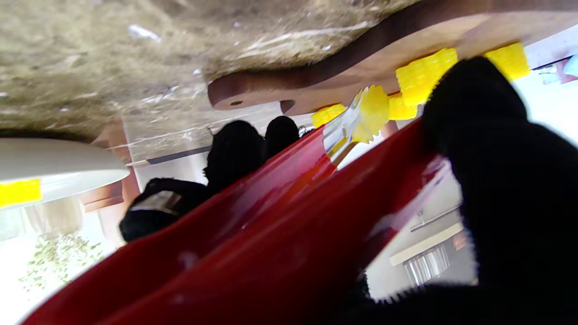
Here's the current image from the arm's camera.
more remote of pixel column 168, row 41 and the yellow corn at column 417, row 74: The yellow corn at column 417, row 74
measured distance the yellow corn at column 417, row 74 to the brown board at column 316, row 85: 8.0 cm
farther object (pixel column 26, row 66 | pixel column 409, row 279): Pixel column 409, row 279
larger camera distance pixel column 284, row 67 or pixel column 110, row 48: Pixel column 284, row 67
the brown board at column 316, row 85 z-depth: 19.5 cm
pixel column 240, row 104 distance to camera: 18.8 cm
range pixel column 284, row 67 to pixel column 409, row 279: 75.6 cm
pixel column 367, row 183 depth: 7.8 cm
